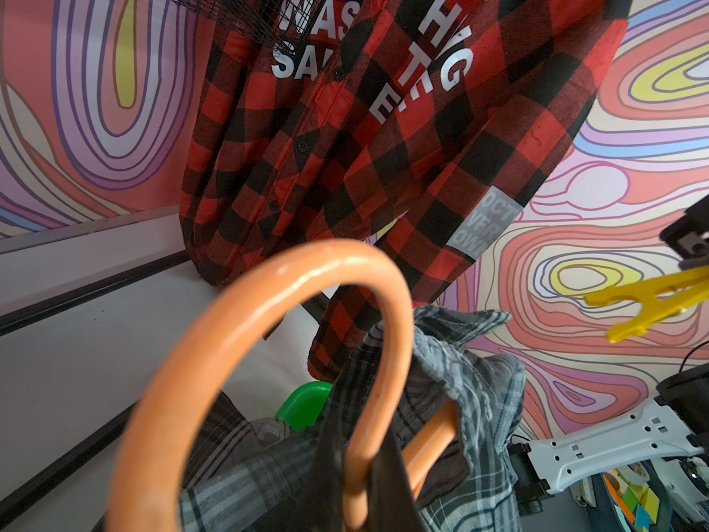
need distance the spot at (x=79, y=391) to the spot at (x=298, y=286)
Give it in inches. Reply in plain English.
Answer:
The distance of the spot at (x=79, y=391) from the spot at (x=298, y=286) is about 16.7 inches.
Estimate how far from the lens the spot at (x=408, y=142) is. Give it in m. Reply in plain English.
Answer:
The estimated depth of the spot at (x=408, y=142) from the camera is 0.302 meters.
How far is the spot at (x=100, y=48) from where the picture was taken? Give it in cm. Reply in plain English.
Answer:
The camera is separated from the spot at (x=100, y=48) by 33.9 centimeters.
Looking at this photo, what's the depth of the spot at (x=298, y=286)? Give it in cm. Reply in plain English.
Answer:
In this image, the depth of the spot at (x=298, y=286) is roughly 4.9 centimeters.
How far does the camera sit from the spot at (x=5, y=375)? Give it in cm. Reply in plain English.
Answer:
The camera is separated from the spot at (x=5, y=375) by 29.1 centimeters.
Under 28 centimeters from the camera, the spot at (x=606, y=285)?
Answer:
no
